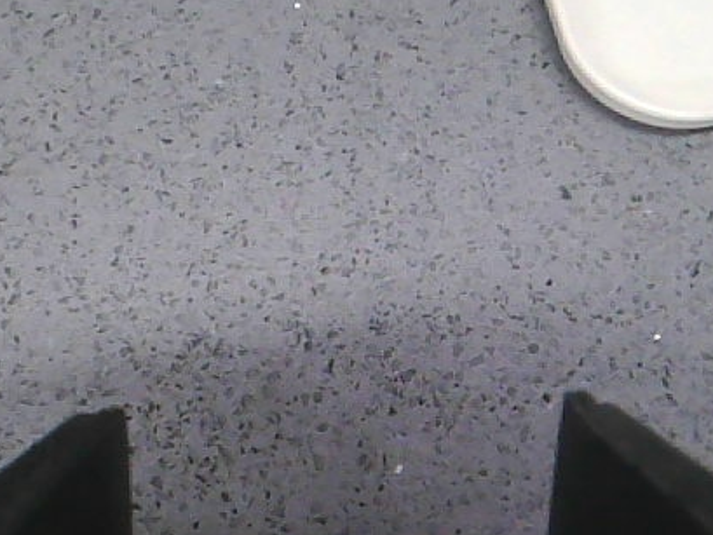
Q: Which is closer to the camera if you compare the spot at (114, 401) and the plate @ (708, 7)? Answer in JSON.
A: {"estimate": "spot at (114, 401)"}
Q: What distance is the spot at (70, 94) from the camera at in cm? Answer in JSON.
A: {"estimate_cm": 24.9}
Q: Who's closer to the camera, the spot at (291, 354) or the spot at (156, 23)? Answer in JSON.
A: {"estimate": "spot at (291, 354)"}
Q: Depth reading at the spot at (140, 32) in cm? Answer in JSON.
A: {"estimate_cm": 25.8}
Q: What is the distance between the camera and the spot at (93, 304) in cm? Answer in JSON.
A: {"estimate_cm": 22.7}
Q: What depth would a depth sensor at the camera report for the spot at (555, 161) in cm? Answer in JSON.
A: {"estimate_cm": 25.0}
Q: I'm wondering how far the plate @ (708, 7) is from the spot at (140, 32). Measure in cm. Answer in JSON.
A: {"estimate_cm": 17.6}
